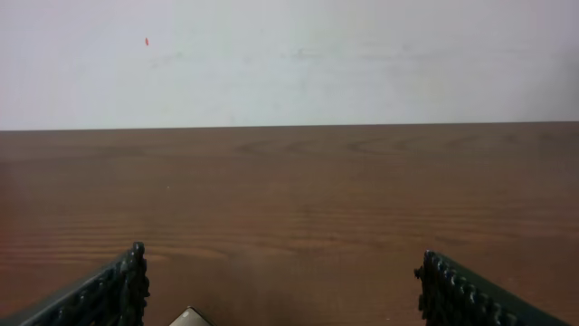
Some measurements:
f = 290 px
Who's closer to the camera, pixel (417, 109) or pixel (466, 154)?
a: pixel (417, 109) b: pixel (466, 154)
b

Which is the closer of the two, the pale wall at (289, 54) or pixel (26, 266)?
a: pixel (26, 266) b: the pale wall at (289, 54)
a

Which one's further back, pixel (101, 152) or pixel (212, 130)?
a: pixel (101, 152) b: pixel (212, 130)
b

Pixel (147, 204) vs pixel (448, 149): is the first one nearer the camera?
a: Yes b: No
a

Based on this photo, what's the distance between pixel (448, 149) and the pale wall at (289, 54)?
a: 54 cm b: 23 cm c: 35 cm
c

